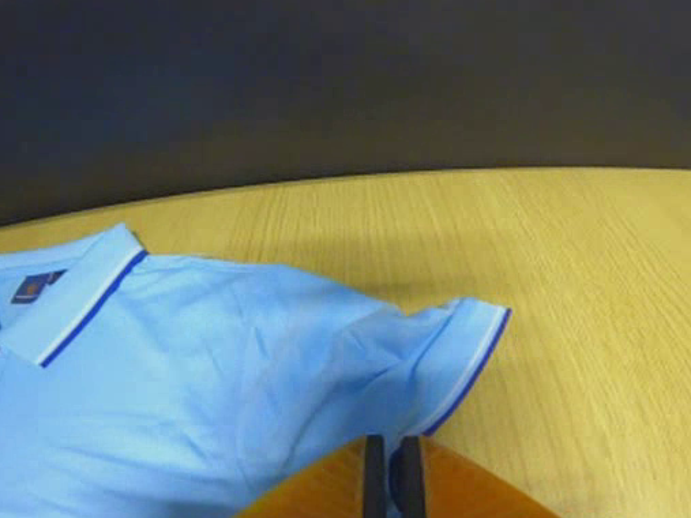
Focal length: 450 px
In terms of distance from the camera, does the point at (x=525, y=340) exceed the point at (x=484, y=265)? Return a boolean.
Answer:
False
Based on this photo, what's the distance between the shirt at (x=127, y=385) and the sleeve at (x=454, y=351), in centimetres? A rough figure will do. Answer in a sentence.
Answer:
I get 16 centimeters.
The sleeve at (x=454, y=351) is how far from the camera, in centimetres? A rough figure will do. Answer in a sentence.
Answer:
The sleeve at (x=454, y=351) sits about 18 centimeters away.
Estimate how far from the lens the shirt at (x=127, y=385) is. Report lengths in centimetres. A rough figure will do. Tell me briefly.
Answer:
Around 19 centimeters.
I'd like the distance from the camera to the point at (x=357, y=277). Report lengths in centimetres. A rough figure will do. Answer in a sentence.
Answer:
The depth is 24 centimeters.
